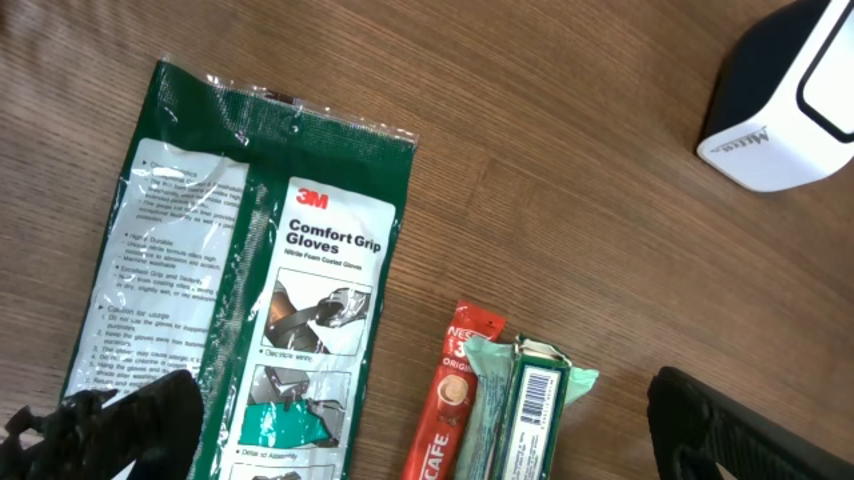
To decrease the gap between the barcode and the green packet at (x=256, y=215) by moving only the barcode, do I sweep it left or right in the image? left
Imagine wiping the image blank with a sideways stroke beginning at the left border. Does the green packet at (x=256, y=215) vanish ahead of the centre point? yes
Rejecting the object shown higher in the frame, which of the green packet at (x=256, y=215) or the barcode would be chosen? the barcode
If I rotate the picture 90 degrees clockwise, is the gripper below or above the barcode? above
